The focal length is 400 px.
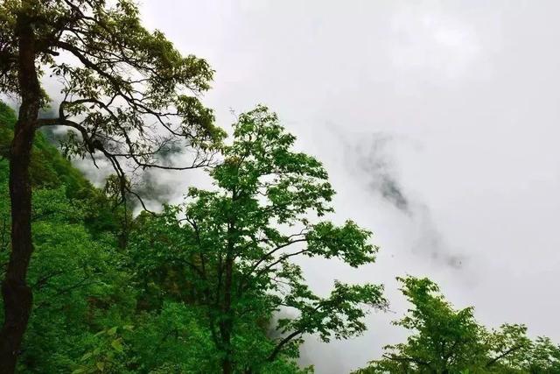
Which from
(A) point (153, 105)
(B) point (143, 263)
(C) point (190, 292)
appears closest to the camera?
(A) point (153, 105)

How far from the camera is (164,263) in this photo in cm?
1650

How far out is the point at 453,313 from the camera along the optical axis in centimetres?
2291

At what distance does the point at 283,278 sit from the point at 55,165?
60898 millimetres

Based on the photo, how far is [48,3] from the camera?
829 cm

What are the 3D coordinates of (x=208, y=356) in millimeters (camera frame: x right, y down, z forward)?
(-2854, 6793, 16109)

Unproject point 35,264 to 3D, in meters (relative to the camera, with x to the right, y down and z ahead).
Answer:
(-10.08, 3.17, 16.59)

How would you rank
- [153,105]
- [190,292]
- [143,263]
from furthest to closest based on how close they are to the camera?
[190,292]
[143,263]
[153,105]

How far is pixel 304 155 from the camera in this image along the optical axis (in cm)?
1669

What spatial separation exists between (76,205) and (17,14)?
16.8 meters

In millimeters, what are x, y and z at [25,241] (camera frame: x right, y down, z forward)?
(-4778, 1020, 7566)

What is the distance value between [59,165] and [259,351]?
210ft

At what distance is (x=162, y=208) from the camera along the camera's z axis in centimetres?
1789

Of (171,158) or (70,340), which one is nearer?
(171,158)

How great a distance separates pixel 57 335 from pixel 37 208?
567 cm

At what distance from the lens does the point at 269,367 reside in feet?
53.4

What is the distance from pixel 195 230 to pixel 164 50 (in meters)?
9.04

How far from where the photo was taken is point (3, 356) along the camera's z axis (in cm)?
687

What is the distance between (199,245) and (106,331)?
1202 centimetres

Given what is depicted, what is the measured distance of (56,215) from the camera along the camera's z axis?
19109 mm

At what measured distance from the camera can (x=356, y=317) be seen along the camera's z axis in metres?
15.8

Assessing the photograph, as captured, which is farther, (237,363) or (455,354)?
(455,354)

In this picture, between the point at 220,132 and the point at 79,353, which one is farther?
the point at 79,353
